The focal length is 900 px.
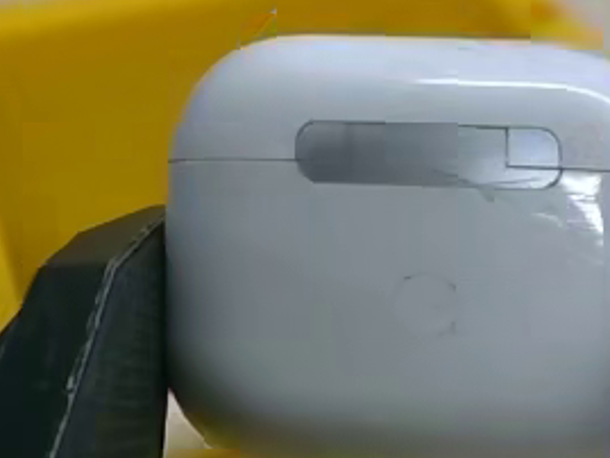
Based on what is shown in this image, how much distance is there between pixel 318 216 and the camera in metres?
0.086

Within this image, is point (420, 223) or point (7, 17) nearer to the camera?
point (420, 223)

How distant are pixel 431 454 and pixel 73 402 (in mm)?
37

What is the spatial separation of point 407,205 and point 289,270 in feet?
0.042

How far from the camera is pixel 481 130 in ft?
0.278

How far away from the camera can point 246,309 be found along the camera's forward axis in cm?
8.7

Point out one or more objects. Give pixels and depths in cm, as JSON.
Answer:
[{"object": "white case", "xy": [420, 259], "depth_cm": 8.6}]

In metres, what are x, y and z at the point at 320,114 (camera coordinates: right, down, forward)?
(0.001, -0.011, 0.085)

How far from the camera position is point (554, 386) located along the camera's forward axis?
0.084 m

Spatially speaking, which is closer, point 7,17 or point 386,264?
point 386,264

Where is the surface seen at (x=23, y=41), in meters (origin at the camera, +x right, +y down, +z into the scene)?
(-0.057, -0.038, 0.180)

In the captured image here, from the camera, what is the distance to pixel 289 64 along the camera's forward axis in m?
0.087

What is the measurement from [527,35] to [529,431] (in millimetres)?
115

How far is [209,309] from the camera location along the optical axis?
8.7 cm

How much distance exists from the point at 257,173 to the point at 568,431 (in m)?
0.038

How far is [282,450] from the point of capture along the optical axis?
3.46 inches

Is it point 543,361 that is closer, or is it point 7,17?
point 543,361

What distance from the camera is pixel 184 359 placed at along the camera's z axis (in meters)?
0.088
